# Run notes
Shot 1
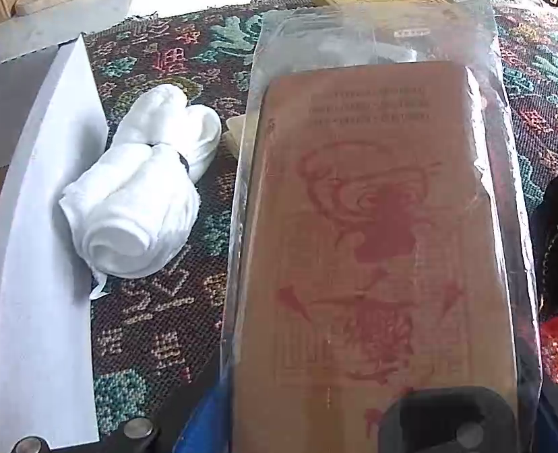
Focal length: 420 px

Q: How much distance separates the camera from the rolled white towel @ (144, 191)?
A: Roughly 0.235 m from the viewpoint.
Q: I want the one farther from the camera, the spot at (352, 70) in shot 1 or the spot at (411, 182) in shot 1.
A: Looks like the spot at (352, 70) in shot 1.
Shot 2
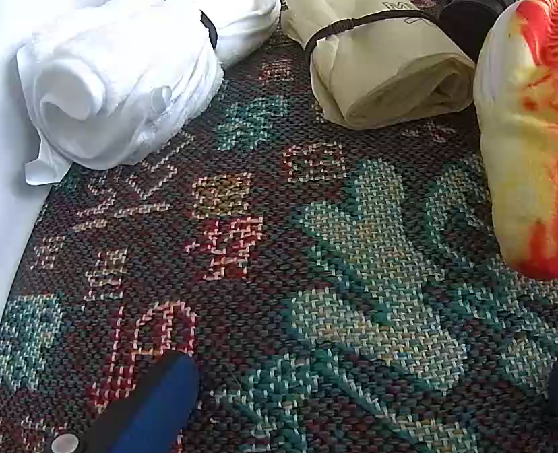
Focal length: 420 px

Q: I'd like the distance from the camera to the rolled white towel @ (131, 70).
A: 0.144 m, roughly.
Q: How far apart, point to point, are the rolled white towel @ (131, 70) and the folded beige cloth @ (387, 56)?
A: The distance is about 0.100 m.
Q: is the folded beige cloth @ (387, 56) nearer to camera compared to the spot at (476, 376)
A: Nope.
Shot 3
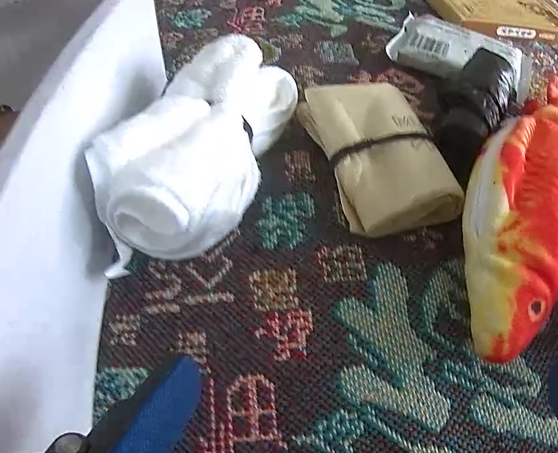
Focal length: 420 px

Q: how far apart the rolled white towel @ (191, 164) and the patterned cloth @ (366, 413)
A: Straight line: 0.138 m.
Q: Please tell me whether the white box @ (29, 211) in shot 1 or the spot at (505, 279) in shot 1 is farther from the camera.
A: The white box @ (29, 211) in shot 1 is deeper.
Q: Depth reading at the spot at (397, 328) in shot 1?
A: Depth: 0.098 m.
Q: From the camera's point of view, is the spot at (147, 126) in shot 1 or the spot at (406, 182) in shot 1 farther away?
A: The spot at (147, 126) in shot 1, it's more distant.
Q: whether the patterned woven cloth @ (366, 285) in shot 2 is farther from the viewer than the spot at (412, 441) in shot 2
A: Yep.
